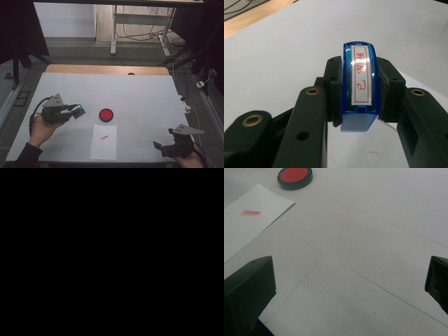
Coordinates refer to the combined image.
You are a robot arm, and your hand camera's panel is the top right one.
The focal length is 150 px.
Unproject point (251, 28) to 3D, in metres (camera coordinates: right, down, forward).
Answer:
(-0.195, -0.130, 0.366)

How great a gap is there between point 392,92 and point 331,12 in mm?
381

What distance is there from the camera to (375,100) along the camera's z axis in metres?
0.10

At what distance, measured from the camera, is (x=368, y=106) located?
95 mm

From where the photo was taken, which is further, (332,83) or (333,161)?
(333,161)

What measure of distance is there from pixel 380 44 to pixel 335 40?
101 mm

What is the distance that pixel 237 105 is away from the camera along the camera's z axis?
249 millimetres

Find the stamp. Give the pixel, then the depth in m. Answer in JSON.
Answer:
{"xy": [359, 82], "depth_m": 0.097}

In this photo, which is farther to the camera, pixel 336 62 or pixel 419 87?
pixel 419 87

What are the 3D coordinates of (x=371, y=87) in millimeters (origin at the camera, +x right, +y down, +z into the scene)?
(23, 2, 96)

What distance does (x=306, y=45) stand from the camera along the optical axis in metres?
0.33

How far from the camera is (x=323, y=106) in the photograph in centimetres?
7.0

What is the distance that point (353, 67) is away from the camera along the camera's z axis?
10.0cm

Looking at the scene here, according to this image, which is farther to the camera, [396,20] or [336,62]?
[396,20]

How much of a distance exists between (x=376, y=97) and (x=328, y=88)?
3.2 centimetres

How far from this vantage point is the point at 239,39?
342 mm

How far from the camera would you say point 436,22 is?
0.39m

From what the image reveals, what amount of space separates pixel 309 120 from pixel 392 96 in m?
0.05
